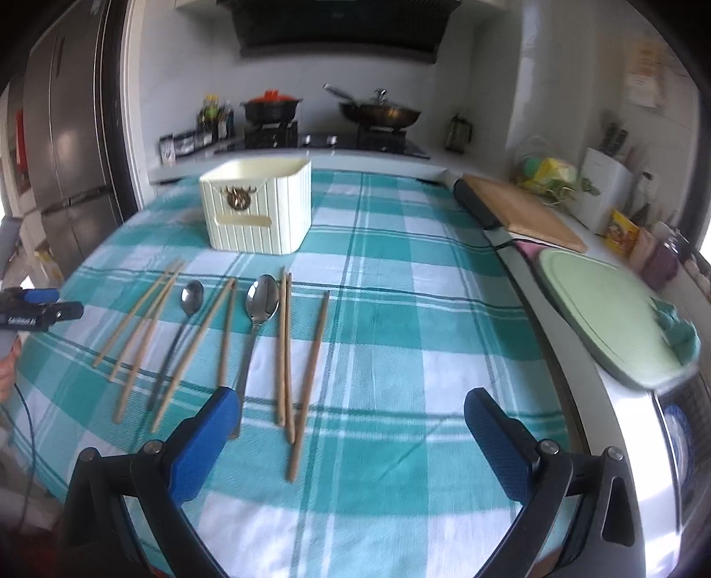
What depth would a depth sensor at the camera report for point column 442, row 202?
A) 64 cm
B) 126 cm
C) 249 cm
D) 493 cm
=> A) 64 cm
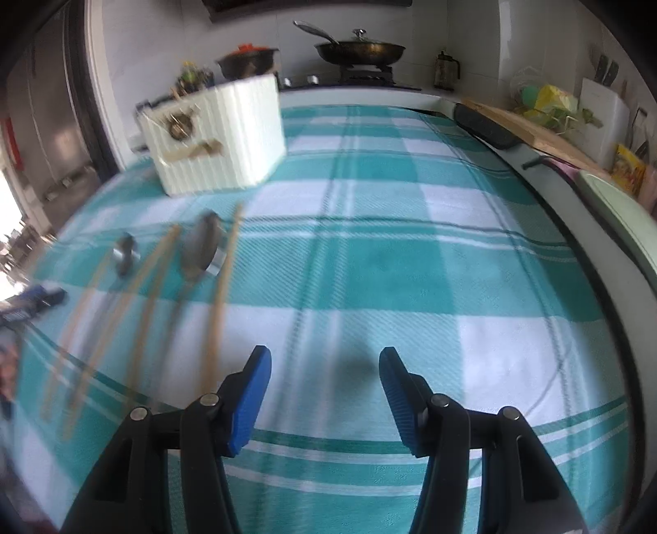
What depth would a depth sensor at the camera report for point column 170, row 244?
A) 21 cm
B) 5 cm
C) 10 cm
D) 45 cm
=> A) 21 cm
